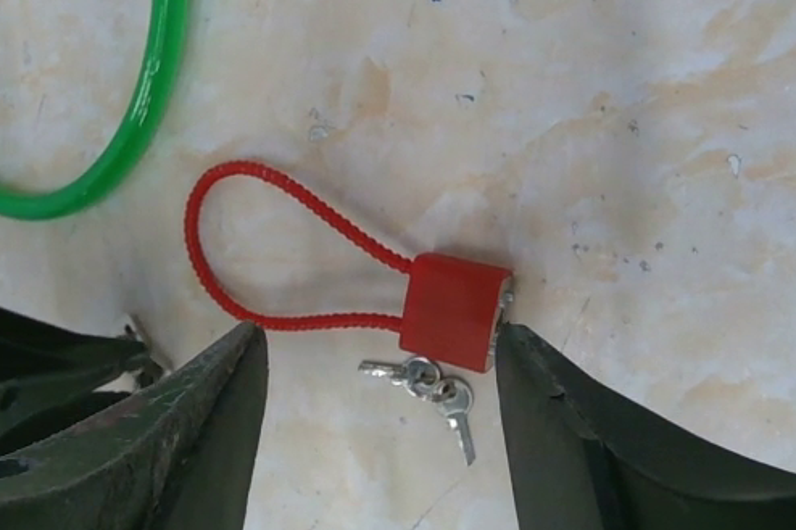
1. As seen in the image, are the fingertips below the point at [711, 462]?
No.
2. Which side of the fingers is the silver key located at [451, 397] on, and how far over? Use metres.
From here, 0.021 m to the right.
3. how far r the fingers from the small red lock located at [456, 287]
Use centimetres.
My estimate: 7.8 cm.
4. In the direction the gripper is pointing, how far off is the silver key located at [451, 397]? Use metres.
Approx. 0.037 m.
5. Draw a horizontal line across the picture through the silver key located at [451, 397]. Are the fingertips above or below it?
The fingertips appear above the silver key located at [451, 397] in the picture.
